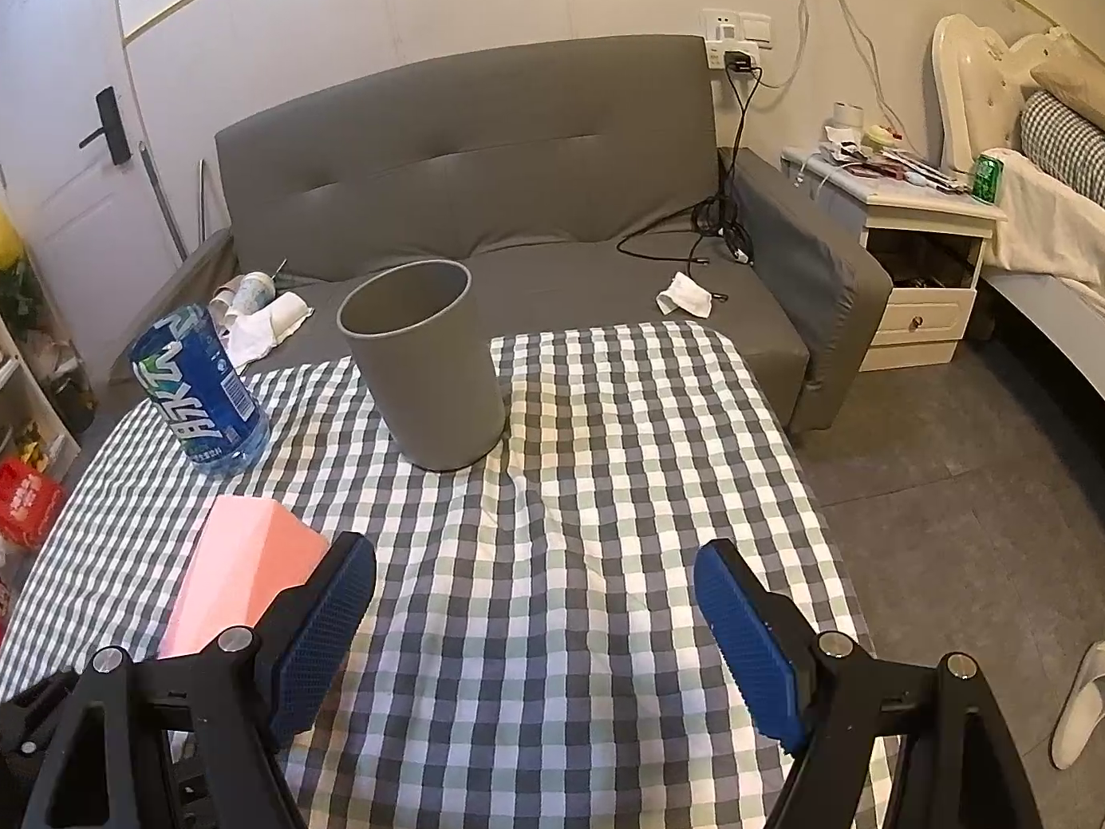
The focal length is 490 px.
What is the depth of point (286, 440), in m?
0.315
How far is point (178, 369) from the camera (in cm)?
23.8
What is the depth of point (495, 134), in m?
0.899
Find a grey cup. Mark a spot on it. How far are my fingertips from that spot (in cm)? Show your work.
Where the fingertips would meet: pixel (541, 544), depth ≈ 12.9 cm
Grey cup: pixel (426, 368), depth ≈ 22.5 cm
Forward = object depth − fingertip depth = 22.5 − 12.9 = 9.6 cm
Right of the fingertips ≈ -5.2 cm
Down from the fingertips ≈ -5.5 cm
Total distance = √(forward² + right² + down²) = √(9.6² + (-5.2)² + (-5.5)²) = 12.2 cm
